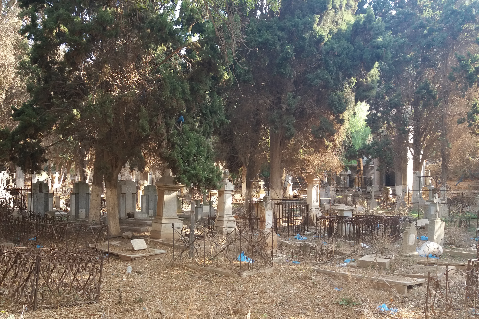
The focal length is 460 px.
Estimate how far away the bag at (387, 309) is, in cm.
579.8
